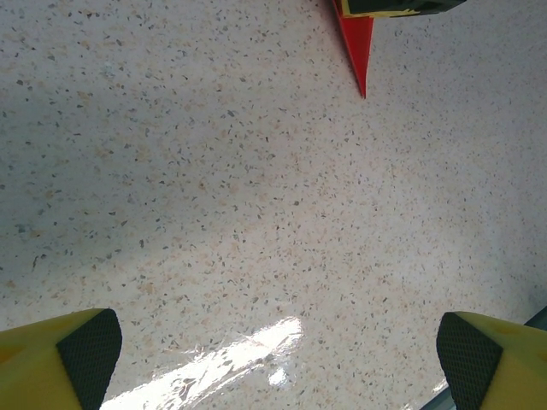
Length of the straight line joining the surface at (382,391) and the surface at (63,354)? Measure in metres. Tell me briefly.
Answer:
Close to 0.252 m.
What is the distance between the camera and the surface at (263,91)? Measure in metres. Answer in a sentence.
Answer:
The depth is 0.228 m.
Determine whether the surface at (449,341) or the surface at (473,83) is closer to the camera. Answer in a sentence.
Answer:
It's the surface at (449,341).
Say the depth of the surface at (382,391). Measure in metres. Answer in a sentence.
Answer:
The camera is 0.255 m from the surface at (382,391).
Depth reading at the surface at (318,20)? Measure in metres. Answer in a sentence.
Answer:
I'd say 0.260 m.
